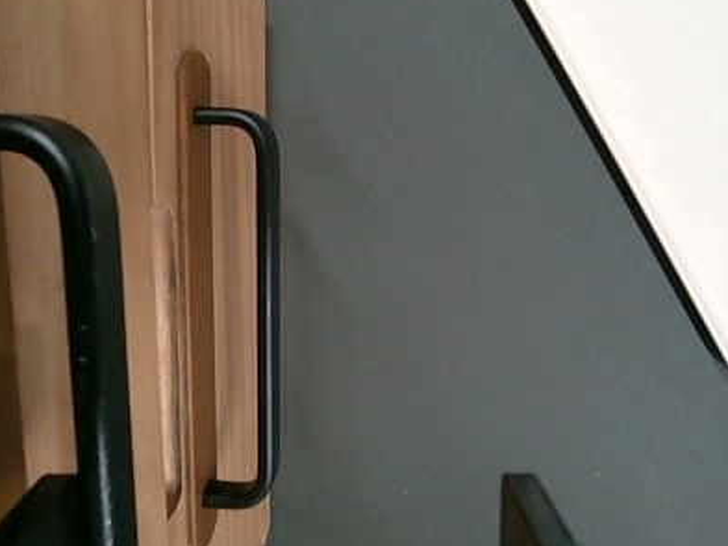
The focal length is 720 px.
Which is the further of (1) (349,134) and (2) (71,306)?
(1) (349,134)

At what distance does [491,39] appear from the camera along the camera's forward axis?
378 mm

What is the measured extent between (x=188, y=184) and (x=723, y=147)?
0.278 meters

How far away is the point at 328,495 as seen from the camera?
1.479ft

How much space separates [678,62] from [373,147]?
0.538 feet

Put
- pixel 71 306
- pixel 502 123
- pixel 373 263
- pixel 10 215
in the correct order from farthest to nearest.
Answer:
pixel 373 263, pixel 502 123, pixel 10 215, pixel 71 306

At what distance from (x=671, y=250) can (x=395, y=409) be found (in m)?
0.179

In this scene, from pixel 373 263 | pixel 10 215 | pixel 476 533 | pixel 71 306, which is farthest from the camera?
pixel 476 533

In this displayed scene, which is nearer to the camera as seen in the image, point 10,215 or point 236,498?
point 10,215

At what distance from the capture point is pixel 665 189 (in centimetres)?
38.4

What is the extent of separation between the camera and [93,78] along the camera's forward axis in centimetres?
19.7

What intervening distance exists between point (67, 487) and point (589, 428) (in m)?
0.345

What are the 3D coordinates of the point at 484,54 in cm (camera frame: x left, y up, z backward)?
(-6.4, 11.7, -38.1)

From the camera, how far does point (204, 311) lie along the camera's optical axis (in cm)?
29.2

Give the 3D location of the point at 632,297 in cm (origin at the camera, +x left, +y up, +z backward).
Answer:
(-14.7, -1.3, -40.1)

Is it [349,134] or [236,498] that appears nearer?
[236,498]

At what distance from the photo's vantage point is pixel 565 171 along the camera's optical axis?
390 mm

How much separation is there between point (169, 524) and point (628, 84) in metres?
0.306

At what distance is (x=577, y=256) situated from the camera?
0.399m

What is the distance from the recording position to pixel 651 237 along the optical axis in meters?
0.391

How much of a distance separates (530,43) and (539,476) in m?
0.248

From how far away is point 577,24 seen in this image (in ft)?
1.216

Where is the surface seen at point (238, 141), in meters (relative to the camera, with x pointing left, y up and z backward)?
(0.058, 0.061, -0.326)
